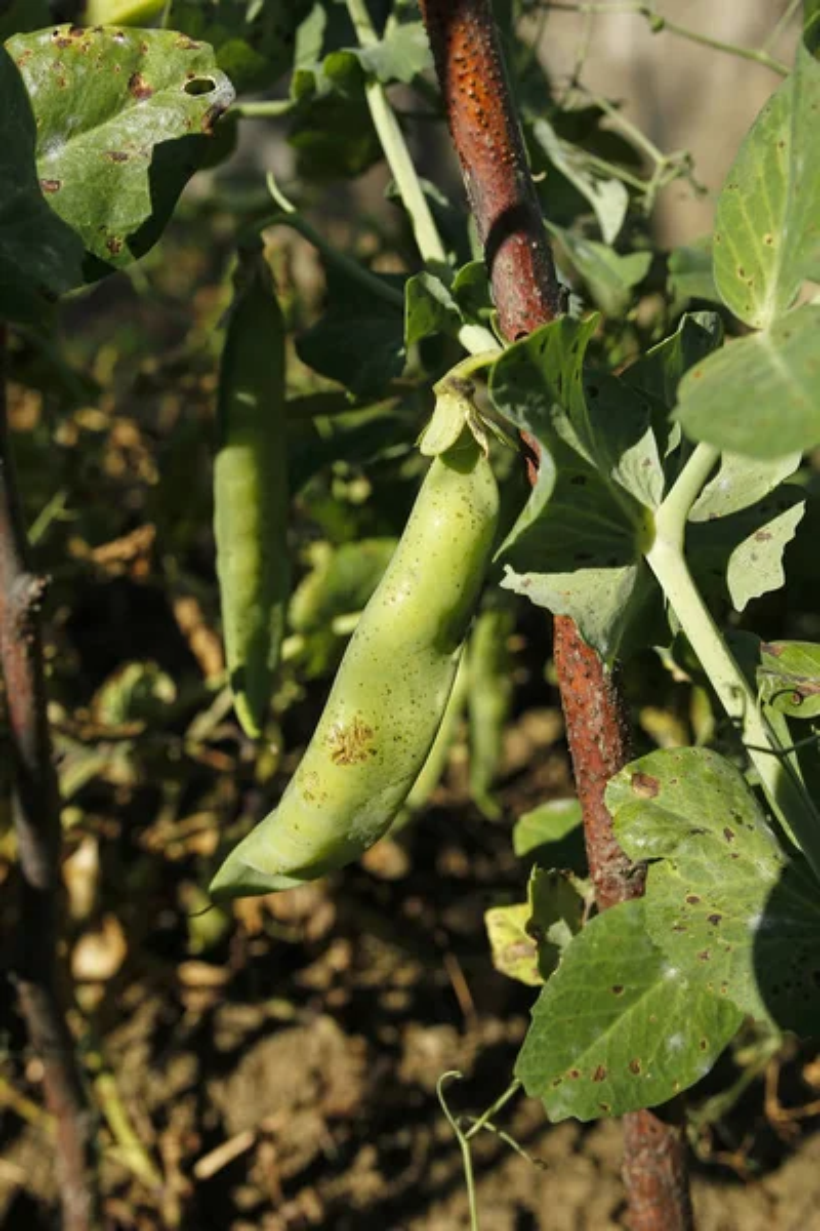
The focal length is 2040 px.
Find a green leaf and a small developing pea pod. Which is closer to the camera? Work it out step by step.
Green leaf: at (581, 483), depth: about 26.2 cm
Small developing pea pod: at (251, 491), depth: about 34.2 cm
Comparison: 26.2 < 34.2
Closer: green leaf
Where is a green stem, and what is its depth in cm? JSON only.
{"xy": [326, 247], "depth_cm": 32.1}
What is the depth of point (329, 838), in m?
0.286
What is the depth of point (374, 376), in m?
0.331
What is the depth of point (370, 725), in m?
0.280
